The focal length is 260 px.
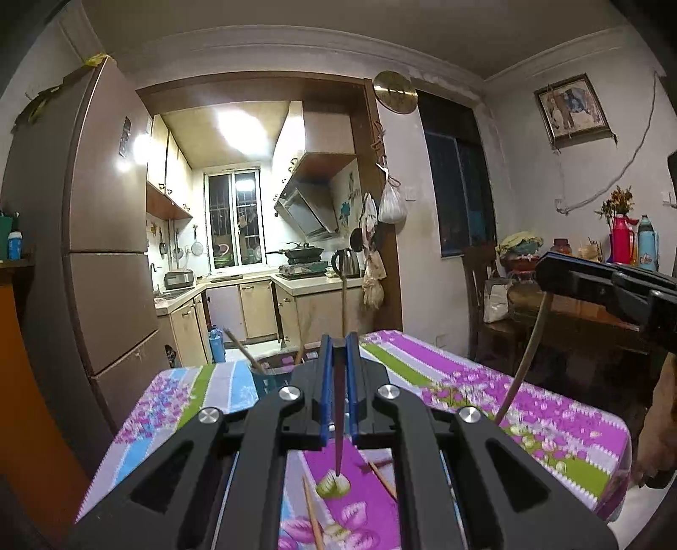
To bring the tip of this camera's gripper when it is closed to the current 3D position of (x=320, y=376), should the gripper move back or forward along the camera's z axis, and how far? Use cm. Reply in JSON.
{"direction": "back", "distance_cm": 4.0}

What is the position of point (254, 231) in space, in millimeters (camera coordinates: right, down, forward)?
(-1165, -668, 3394)

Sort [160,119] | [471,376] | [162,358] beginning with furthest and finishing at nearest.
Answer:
[160,119]
[162,358]
[471,376]

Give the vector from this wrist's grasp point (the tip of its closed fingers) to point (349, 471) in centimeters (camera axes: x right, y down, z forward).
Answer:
(1.3, 21.5, 14.2)

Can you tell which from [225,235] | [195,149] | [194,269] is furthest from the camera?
[225,235]

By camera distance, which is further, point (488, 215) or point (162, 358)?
point (488, 215)

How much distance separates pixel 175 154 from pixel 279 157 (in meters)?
1.129

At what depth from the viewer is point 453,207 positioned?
1.737 metres

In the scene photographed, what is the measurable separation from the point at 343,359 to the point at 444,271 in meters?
1.680

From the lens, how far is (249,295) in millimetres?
2824

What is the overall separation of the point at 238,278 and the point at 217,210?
107.9 centimetres

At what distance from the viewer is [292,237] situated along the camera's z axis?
3355 mm

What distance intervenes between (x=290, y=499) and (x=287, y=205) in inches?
109.20

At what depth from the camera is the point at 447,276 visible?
1653mm

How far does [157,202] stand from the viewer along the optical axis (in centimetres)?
188.5

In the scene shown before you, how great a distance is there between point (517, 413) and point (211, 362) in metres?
2.562

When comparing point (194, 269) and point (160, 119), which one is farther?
point (194, 269)

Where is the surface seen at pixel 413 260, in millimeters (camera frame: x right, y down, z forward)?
(448, -121, 1531)

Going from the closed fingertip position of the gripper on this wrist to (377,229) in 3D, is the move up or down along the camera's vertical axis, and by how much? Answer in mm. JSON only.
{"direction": "up", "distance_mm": 340}

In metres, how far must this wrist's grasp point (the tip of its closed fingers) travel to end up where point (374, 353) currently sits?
0.564

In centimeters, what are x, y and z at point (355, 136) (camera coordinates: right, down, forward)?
(10.9, -100.2, 160.8)

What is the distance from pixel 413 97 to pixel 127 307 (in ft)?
6.636

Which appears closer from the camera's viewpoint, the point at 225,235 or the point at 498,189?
the point at 498,189

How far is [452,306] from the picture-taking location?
1.690 metres

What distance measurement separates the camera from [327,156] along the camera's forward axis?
1664 millimetres

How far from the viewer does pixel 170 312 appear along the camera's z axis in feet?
4.506

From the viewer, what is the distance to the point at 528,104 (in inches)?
54.52
